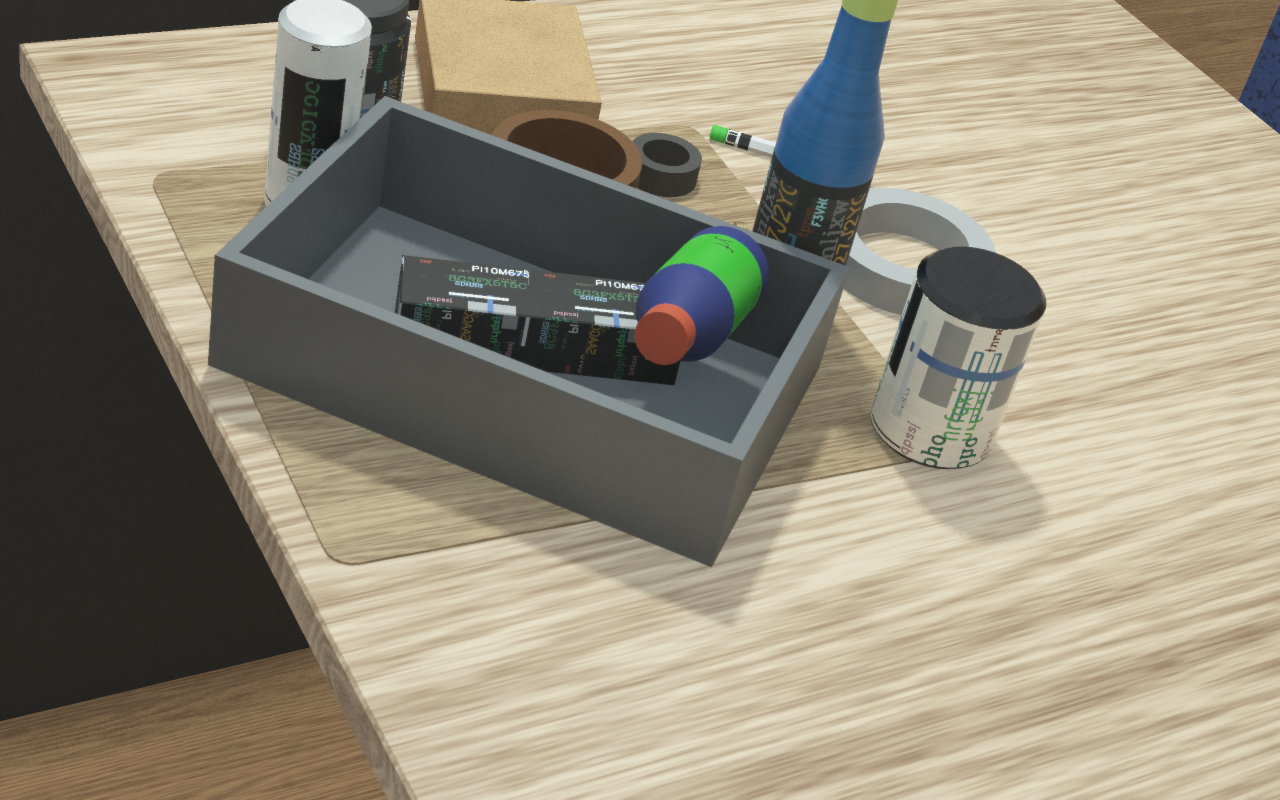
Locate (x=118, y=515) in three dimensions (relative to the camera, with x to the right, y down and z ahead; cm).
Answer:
(-48.2, 10.7, 185.5)

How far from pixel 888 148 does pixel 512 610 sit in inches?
22.23

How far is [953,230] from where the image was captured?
132.0cm

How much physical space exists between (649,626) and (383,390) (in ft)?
0.633

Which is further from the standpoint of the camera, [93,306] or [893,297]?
[93,306]

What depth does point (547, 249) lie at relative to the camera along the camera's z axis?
121.8 cm

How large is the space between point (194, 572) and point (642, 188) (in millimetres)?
824

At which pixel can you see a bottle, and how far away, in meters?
(830,140), 1.131 meters

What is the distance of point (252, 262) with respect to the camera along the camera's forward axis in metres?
1.058

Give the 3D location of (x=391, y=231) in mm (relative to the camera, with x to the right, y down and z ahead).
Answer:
(-152, -103, 1228)

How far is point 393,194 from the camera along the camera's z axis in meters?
1.237

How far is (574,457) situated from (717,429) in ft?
0.401

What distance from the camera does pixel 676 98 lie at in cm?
142.7

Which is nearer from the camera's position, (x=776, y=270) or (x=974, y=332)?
(x=974, y=332)

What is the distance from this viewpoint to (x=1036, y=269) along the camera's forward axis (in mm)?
1339

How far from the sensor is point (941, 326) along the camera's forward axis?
3.586 feet

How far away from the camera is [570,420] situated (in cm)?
103.2

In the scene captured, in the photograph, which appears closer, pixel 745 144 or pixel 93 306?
pixel 745 144
